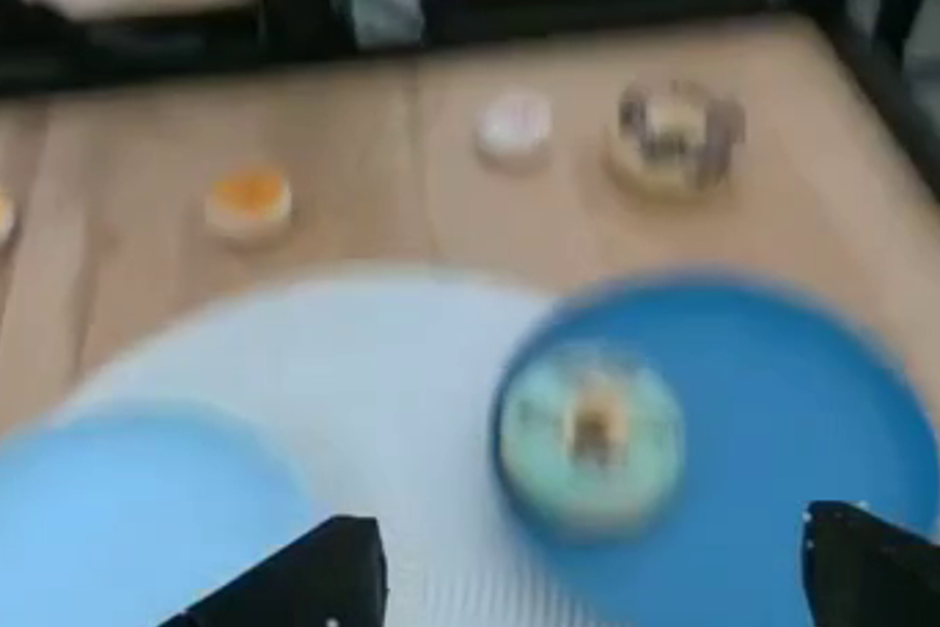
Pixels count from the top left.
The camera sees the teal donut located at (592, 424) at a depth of thirty-eight centimetres.
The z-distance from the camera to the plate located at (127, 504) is forty centimetres.
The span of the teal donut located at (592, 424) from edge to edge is eight centimetres.
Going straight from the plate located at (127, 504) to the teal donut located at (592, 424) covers twenty-one centimetres.
